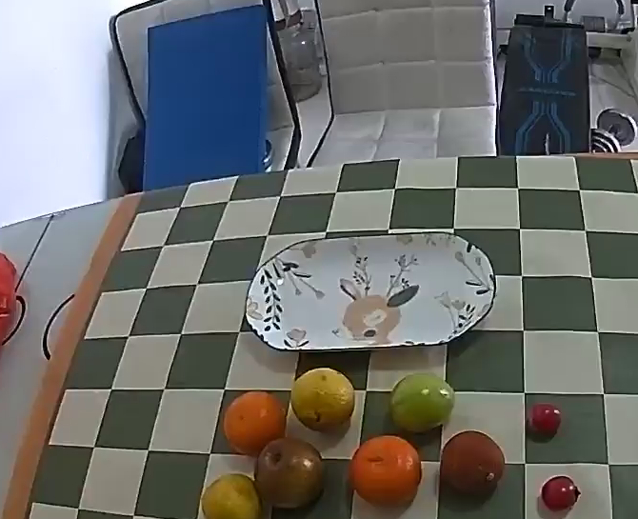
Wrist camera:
Question: Let me know whether the surface at (x=330, y=421) is farther from the camera than 120 cm. Yes or no?
Answer: No

Question: Let me know whether the surface at (x=341, y=440) is farther from the camera than 100 cm. Yes or no?
Answer: No

Question: Let me know whether the surface at (x=133, y=313) is farther from the camera than 110 cm. Yes or no?
Answer: No

Question: Let me know whether the surface at (x=493, y=444) is farther from the camera than 20 cm. Yes or no?
Answer: Yes

